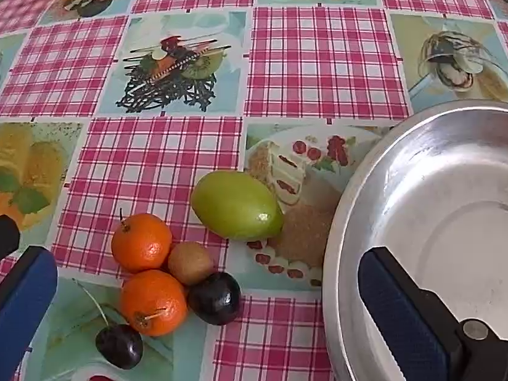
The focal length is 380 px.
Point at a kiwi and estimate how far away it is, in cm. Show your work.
Location: (189, 262)
Edge pixels: (173, 245), (205, 277)
Span in the image = √((205 − 173)² + (277 − 245)²) = 45 px
Actual span ≈ 2.6 cm
Distance = focal length × actual span ÷ span in the image = 380 × 2.6 ÷ 45 = 22.0 cm
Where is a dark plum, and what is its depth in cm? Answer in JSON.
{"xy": [214, 298], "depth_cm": 19.3}
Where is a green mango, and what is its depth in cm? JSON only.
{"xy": [237, 211], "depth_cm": 20.7}
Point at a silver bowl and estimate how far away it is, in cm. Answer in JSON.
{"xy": [478, 145], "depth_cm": 21.6}
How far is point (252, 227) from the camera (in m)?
0.21
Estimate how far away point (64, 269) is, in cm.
23.9
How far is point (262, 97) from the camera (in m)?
0.29
